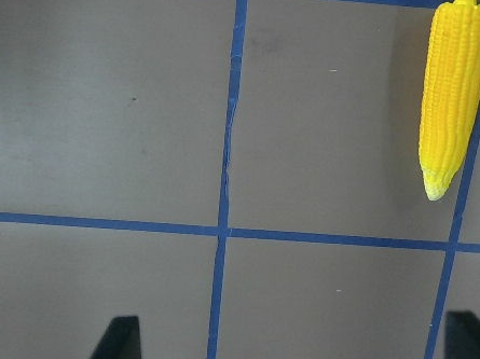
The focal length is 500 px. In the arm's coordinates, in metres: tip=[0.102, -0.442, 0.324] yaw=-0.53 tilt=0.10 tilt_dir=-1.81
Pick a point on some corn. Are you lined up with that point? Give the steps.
Corn: at (462, 24)
Where the gripper would land: (257, 139)
Error right in the image: about 0.169 m
Error up in the image: about 0.100 m
Image right, in the arm's axes = (cos(yaw), sin(yaw)) = (cos(-0.53), sin(-0.53)) = (0.863, -0.506)
Image up, in the arm's axes = (-sin(yaw), cos(yaw)) = (0.506, 0.863)
Move = error right * image right + error up * image up = 0.169 * (0.863, -0.506) + 0.100 * (0.506, 0.863) = (0.196, 0.001) m
Target = tip + move = (0.102, -0.442) + (0.196, 0.001) = (0.298, -0.441) m
Distance to move = sqrt(0.196^2 + 0.001^2) = 0.196 m
Lined up (within 0.02 m)? 0.196 >= 0.02, so no
